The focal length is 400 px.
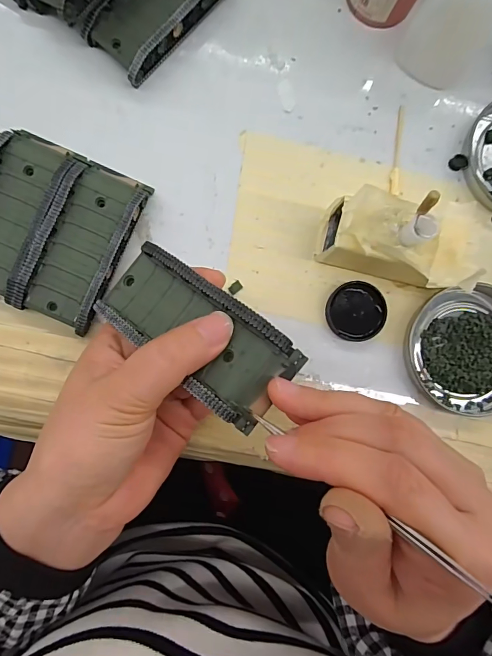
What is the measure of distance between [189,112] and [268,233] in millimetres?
90

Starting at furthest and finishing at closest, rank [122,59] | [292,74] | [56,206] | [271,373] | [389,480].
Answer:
[292,74] → [122,59] → [56,206] → [271,373] → [389,480]

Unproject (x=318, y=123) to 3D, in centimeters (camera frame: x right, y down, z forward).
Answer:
(4.4, -12.8, 26.9)

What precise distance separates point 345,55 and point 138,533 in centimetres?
40.4

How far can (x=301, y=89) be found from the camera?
27.0 centimetres

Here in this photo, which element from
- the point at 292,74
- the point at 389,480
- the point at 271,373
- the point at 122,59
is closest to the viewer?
the point at 389,480

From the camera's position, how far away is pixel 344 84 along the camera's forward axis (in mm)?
274

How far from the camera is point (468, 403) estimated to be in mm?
264

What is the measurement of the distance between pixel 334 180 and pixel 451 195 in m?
0.075

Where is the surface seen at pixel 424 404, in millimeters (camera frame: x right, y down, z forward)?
(111, 49, 261)

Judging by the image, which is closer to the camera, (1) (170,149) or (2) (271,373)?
(2) (271,373)

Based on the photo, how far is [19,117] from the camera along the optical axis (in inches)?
9.64

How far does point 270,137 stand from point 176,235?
87mm

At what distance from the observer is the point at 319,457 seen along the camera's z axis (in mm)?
140

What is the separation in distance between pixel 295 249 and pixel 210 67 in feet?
0.412

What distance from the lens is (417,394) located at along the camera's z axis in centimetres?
26.1

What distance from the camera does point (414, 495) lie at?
131 millimetres

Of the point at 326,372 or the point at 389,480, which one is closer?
the point at 389,480

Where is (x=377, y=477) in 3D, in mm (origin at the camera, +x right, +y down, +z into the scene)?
(42, 49, 133)

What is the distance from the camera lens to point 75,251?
0.747 ft

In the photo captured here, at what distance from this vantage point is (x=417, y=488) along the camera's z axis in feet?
0.437

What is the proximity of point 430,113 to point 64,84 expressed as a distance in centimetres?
23.2

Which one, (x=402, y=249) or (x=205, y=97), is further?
(x=205, y=97)
